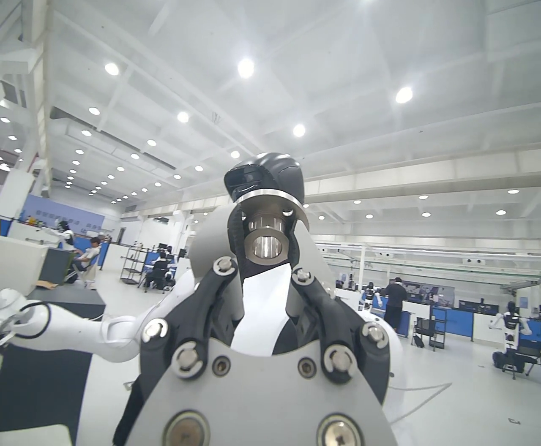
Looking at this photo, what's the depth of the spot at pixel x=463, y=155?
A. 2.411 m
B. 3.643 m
B

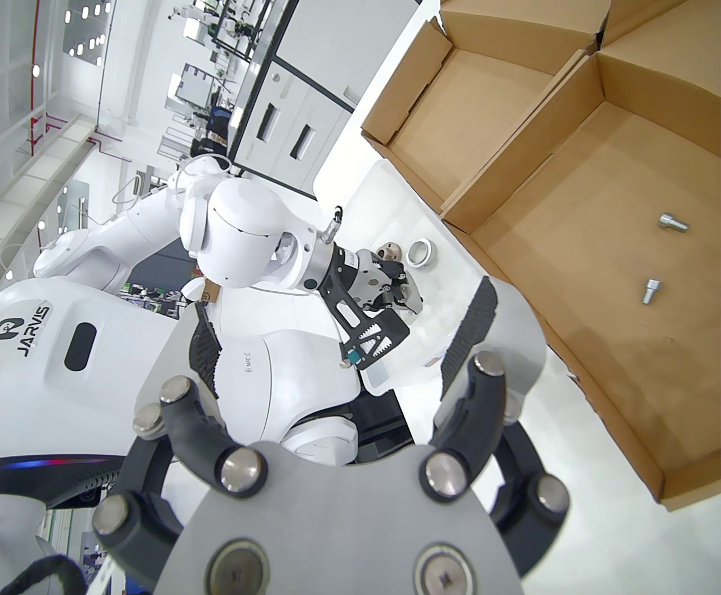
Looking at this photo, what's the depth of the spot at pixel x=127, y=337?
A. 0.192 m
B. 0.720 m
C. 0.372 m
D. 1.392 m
C

